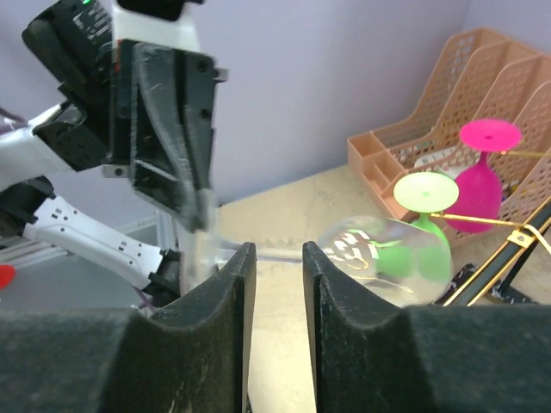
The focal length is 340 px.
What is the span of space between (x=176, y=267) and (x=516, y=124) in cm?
65.8

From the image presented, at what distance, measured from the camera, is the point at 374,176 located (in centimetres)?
80.5

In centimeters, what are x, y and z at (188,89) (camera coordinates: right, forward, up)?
(-6.0, 22.0, 8.0)

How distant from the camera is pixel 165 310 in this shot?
0.250 ft

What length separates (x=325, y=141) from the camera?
87.4 centimetres

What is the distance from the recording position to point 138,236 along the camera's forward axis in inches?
32.83

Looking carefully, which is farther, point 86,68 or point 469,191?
point 469,191

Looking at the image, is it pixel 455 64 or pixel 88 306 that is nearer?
pixel 88 306

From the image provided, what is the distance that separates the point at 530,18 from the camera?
630 mm

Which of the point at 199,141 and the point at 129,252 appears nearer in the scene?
the point at 199,141

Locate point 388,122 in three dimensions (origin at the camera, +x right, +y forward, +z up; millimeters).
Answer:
(286, 897, 236)

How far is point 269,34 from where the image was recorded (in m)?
0.655

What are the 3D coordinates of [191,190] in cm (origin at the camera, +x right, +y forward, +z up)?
(-5.3, 20.1, 1.2)

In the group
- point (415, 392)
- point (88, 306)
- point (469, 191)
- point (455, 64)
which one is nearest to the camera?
point (415, 392)

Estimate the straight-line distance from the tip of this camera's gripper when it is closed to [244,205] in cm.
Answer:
70.9

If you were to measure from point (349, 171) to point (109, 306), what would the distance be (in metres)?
0.641

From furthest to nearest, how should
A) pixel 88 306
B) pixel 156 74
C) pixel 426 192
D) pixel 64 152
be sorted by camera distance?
pixel 88 306
pixel 426 192
pixel 64 152
pixel 156 74

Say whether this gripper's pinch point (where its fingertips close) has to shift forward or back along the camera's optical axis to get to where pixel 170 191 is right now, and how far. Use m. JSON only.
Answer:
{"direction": "forward", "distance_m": 0.074}

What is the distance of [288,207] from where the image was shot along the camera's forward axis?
824 millimetres

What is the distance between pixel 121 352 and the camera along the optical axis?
0.110 ft

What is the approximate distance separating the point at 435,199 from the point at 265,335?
0.388 metres

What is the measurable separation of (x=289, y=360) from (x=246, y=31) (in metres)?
0.609

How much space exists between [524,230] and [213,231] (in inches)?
13.78

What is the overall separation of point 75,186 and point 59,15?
0.601 meters

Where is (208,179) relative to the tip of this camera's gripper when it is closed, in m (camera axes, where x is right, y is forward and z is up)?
(-0.043, 0.057, 0.035)

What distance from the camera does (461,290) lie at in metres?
0.337

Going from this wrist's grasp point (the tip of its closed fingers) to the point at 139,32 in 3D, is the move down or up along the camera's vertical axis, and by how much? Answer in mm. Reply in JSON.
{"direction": "up", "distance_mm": 131}
